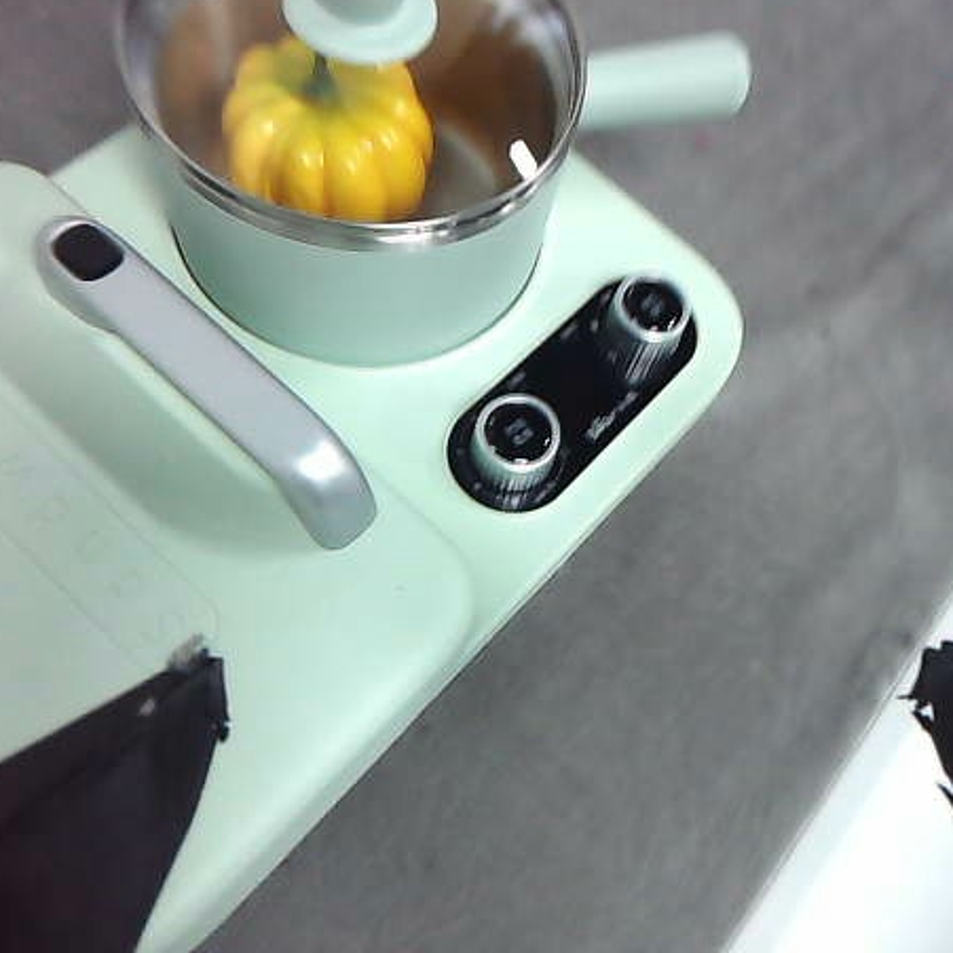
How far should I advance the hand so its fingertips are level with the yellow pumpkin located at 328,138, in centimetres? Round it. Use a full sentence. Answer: The along-axis distance from the fingertips to the yellow pumpkin located at 328,138 works out to 27cm.
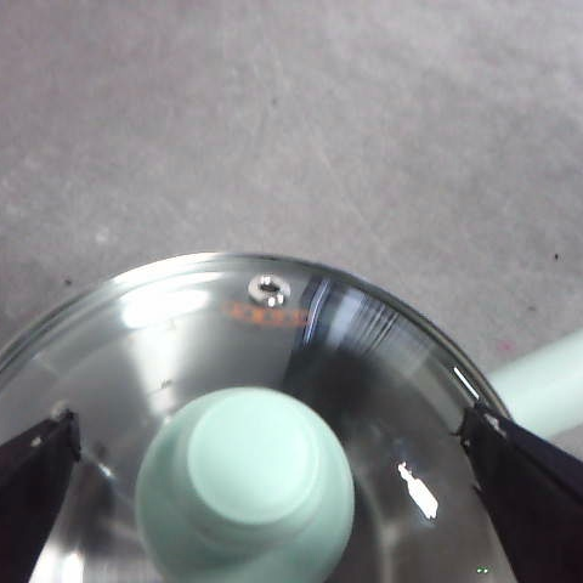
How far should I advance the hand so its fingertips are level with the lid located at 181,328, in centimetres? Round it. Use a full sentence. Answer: The along-axis distance from the fingertips to the lid located at 181,328 works out to 5cm.
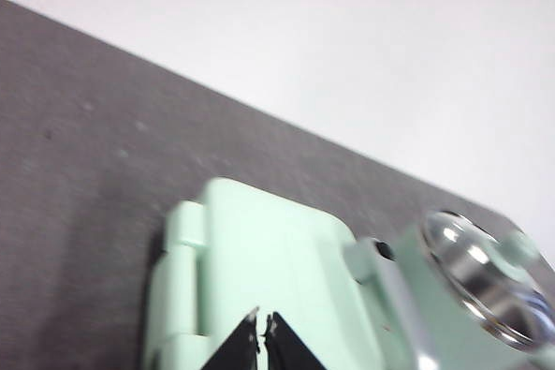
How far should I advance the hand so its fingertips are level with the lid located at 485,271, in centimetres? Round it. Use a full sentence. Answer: The along-axis distance from the fingertips to the lid located at 485,271 works out to 23cm.
